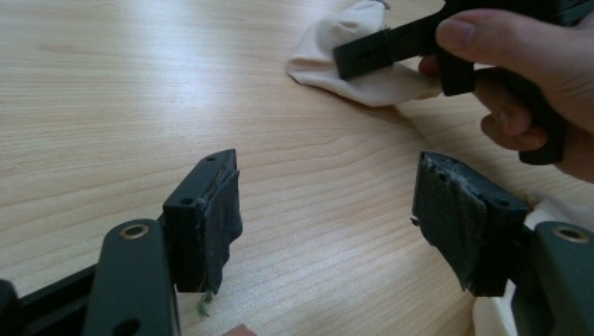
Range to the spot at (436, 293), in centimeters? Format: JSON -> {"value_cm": 13.7}
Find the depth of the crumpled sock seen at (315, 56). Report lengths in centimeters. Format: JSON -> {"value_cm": 21.6}
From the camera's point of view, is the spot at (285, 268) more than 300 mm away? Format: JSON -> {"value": false}
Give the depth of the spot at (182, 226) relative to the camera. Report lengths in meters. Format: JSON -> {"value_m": 0.067}
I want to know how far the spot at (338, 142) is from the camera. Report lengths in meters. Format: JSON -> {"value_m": 0.189}
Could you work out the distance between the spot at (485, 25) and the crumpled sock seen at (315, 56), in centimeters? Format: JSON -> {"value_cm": 10.6}
